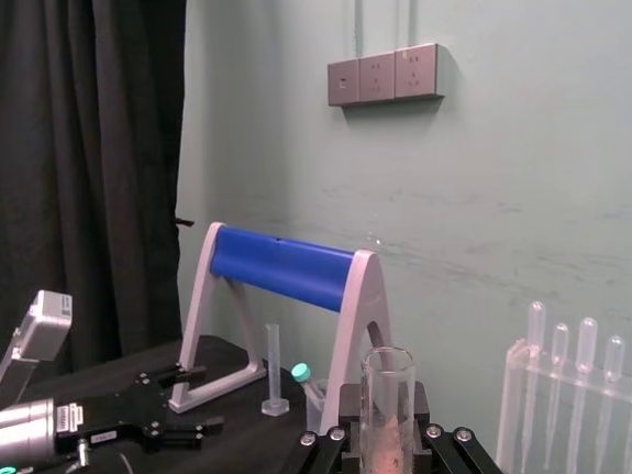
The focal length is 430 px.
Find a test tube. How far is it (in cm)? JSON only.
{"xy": [275, 407], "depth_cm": 64.5}
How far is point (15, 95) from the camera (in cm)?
96.0
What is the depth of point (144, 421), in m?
0.425
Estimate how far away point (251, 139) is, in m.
1.158
